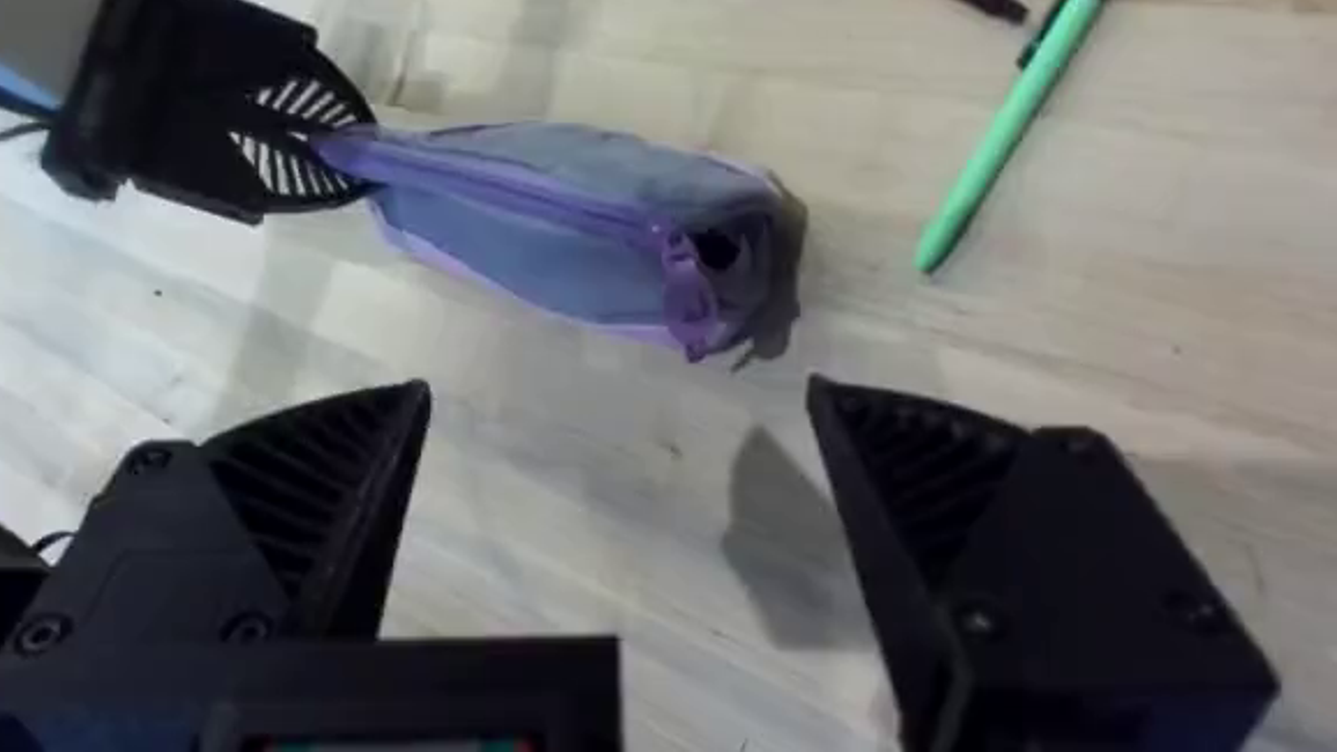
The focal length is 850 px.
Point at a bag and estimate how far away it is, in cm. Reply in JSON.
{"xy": [614, 227], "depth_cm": 28.8}
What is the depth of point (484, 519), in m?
0.41
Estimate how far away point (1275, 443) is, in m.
0.26
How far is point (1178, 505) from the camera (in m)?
0.27
